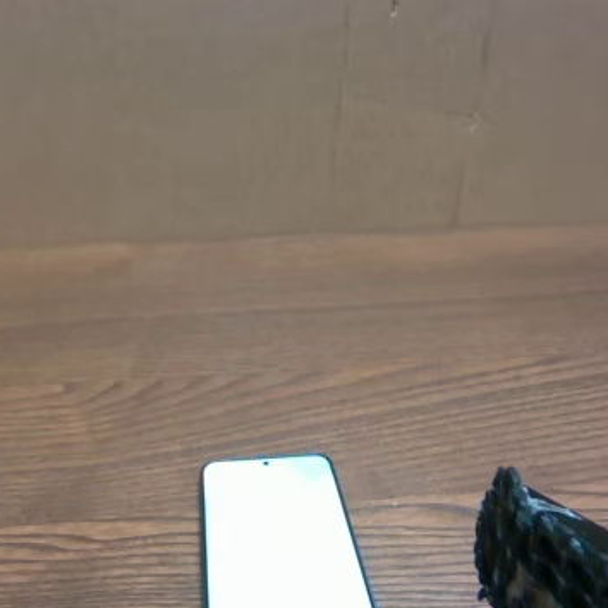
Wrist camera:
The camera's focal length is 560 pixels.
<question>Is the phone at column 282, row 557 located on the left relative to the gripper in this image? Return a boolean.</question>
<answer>False</answer>
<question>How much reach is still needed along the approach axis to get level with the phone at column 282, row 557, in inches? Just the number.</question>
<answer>4.7</answer>
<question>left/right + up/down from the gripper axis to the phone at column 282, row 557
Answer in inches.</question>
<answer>right: 1.1 and down: 6.1</answer>
